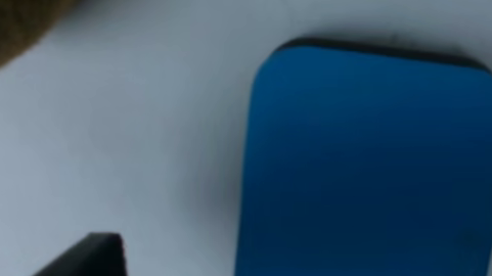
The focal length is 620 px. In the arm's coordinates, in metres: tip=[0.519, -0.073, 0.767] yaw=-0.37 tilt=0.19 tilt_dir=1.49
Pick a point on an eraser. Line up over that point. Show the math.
Eraser: pixel (372, 193)
Spot straight below the gripper: (336, 215)
Gap right in the picture ≈ 0.007 m
Gap up in the picture ≈ 0.006 m
Picture right, in the arm's axes = (cos(yaw), sin(yaw)) = (cos(-0.37), sin(-0.37)) = (0.932, -0.362)
Picture up, in the arm's axes = (-sin(yaw), cos(yaw)) = (0.362, 0.932)
Move = gap right × picture right + gap up × picture up = 0.007 × (0.932, -0.362) + 0.006 × (0.362, 0.932) = (0.009, 0.003) m
New position = tip + move = (0.519, -0.073) + (0.009, 0.003) = (0.528, -0.070) m
Length of the move = √(0.009² + 0.003²) = 0.009 m
Lined up before moving (within 0.02 m)? 0.009 < 0.02, so yes
